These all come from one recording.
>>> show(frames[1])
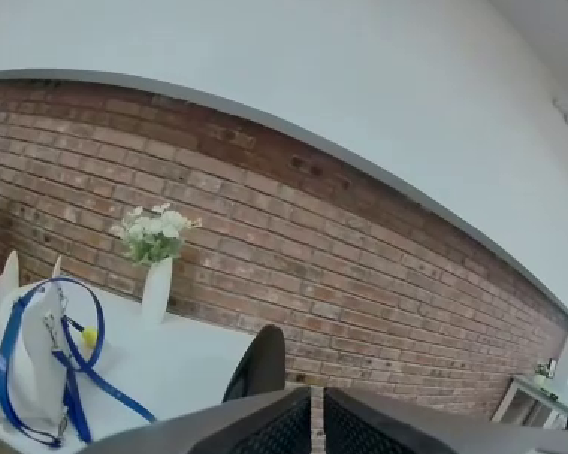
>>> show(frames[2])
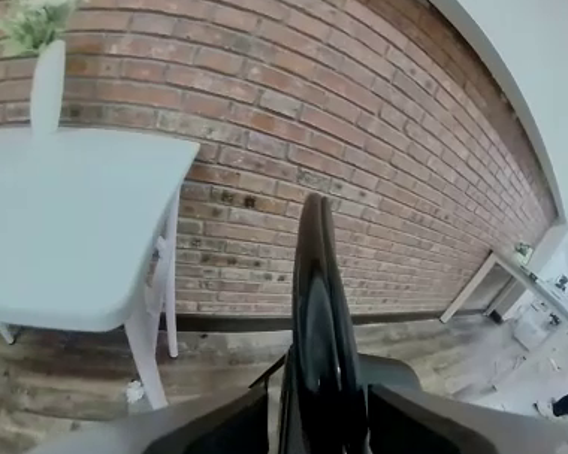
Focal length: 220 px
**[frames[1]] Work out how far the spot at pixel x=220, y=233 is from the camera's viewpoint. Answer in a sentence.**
The camera is separated from the spot at pixel x=220, y=233 by 0.736m.

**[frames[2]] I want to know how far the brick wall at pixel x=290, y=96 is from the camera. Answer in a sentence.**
The brick wall at pixel x=290, y=96 is at a depth of 0.606m.

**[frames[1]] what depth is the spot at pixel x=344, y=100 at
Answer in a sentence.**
The camera sees the spot at pixel x=344, y=100 at a depth of 0.665m.

